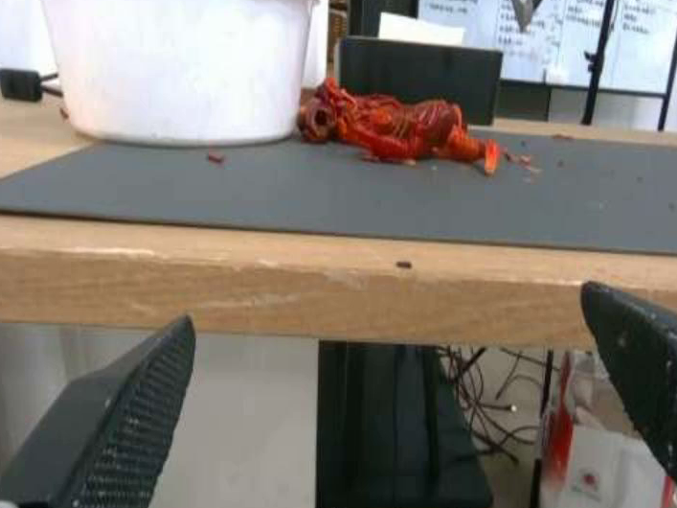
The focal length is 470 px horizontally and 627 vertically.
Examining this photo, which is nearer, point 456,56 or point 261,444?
point 456,56

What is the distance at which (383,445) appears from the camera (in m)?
1.203

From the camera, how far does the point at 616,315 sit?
10.3 centimetres

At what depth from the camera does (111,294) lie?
0.169 metres

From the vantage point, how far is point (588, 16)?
7.907ft

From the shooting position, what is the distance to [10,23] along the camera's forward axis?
0.727m

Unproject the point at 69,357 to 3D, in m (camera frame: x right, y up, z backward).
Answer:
(-0.500, -0.145, -0.854)

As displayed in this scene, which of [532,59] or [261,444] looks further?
[532,59]

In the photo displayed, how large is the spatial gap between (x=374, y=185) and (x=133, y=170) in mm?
140

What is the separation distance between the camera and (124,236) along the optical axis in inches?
7.12

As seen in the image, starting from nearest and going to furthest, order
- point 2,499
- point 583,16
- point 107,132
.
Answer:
1. point 2,499
2. point 107,132
3. point 583,16

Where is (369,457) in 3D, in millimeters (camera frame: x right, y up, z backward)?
(75, -391, -1171)

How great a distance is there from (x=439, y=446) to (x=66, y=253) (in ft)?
3.585

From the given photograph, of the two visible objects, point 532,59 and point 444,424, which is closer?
point 444,424

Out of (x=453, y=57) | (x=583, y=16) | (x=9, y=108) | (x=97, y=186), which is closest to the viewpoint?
(x=97, y=186)

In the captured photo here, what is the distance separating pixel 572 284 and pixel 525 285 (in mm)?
18

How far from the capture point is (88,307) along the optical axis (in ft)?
0.556

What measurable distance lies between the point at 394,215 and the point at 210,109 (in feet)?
0.562

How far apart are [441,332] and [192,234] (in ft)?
0.338

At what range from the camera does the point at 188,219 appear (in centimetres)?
19.8

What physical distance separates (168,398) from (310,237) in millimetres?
99

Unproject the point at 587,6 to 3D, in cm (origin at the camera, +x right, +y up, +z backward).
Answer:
(128.1, 95.8, -239.6)

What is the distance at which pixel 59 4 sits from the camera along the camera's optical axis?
12.48 inches
